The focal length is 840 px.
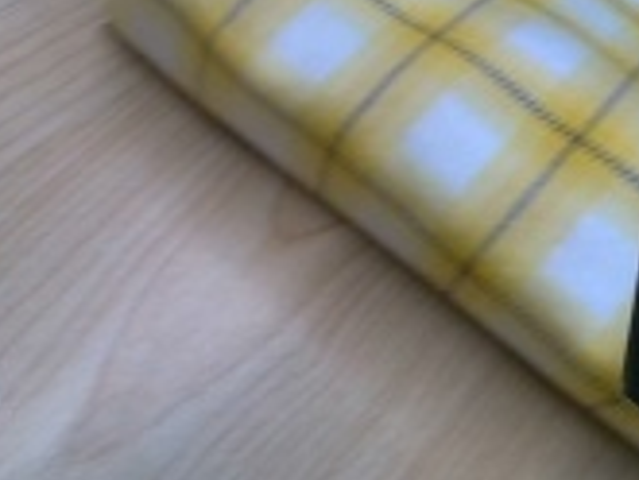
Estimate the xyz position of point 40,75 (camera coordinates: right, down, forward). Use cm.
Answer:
(-5.8, -3.4, 16.8)

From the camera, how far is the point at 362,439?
14.0 cm

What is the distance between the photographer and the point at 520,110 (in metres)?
0.15

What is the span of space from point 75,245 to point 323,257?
46 mm

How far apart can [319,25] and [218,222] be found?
41 mm

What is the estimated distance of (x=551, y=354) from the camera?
0.14 meters

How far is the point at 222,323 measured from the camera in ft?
0.48

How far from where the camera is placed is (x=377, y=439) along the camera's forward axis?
14.0 cm

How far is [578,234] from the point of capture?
144 millimetres

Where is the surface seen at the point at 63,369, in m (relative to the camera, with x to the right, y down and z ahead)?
(-0.042, 0.021, 0.134)

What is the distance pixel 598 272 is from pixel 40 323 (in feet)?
0.30

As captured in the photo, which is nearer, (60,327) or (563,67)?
(60,327)

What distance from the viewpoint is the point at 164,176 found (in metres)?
0.16

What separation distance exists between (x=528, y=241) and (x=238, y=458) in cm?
5.9

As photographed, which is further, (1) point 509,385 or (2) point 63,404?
(1) point 509,385

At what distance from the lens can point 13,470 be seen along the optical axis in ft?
0.41

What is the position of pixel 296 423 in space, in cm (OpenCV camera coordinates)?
(-0.4, 3.0, 13.8)

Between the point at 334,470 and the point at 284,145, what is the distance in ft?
0.19

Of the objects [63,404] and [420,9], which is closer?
[63,404]

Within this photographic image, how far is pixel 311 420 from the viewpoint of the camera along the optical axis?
139 millimetres

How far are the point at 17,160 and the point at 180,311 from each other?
0.146 ft
